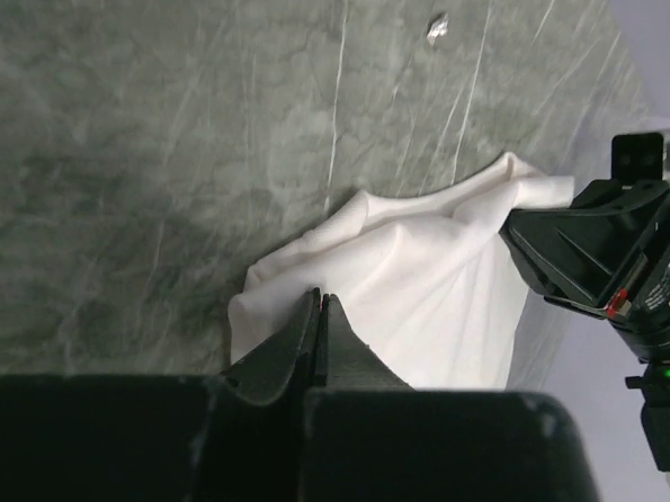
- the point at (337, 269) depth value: 163 mm.
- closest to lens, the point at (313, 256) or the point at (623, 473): The point at (313, 256).
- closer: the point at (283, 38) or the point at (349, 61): The point at (283, 38).
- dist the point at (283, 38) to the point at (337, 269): 79 mm.
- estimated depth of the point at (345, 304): 170 mm.
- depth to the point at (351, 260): 168 mm.
